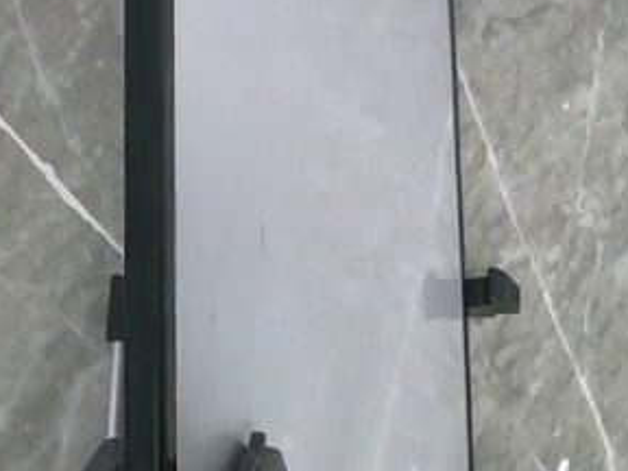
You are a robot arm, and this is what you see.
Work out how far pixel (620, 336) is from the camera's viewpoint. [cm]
Roughly 46 cm from the viewpoint.

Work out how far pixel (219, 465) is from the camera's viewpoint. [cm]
Roughly 13 cm from the viewpoint.

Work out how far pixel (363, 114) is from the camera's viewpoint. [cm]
Roughly 22 cm from the viewpoint.

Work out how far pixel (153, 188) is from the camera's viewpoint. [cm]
Roughly 13 cm from the viewpoint.

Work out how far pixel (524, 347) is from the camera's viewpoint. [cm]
Roughly 44 cm from the viewpoint.

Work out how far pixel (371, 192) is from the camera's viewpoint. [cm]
Roughly 22 cm from the viewpoint.

